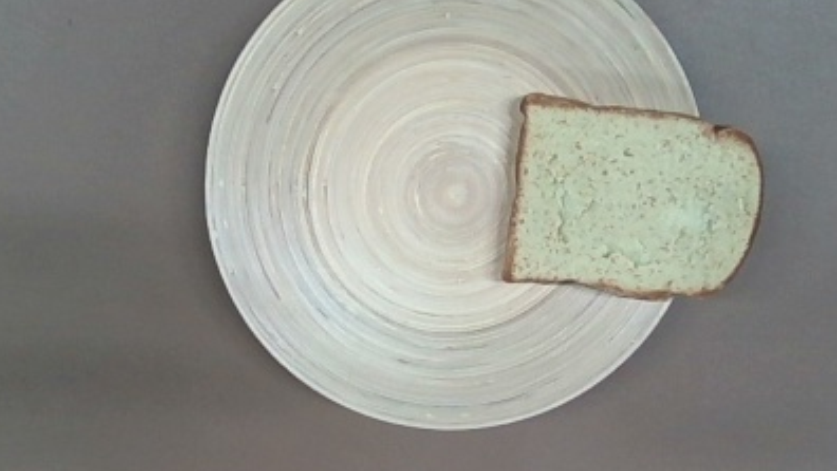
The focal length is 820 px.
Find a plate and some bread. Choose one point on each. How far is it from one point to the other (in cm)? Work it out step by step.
Plate: pixel (402, 199), depth ≈ 52.6 cm
Bread: pixel (628, 203), depth ≈ 48.5 cm
Gap across the image ≈ 13.4 cm
Depth gap = 52.6 - 48.5 = 4.1 cm
Total distance = √(gap across the image² + depth gap²) = √(13.4² + 4.1²) = 14.0 cm
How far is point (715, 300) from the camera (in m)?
0.553
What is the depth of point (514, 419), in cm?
53.8
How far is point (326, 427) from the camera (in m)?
0.584
